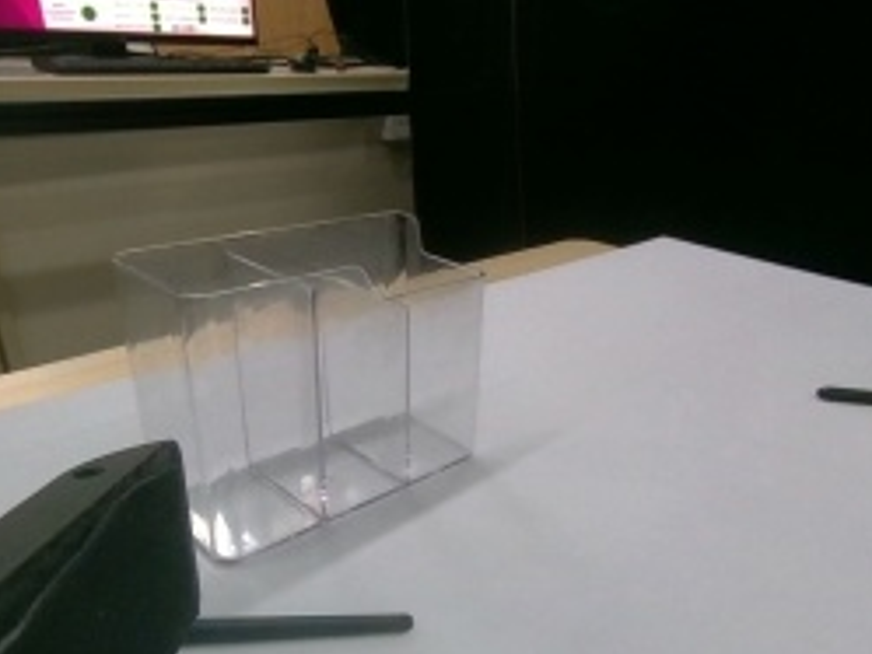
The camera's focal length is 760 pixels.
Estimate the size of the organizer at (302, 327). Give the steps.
Real span ≈ 13.2 cm
Edges: (143, 410), (479, 362)
Apparent span = √((479 − 143)² + (410 − 362)²) = 339 px
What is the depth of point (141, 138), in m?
1.452
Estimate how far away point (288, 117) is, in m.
1.232
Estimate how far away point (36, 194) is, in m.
1.343
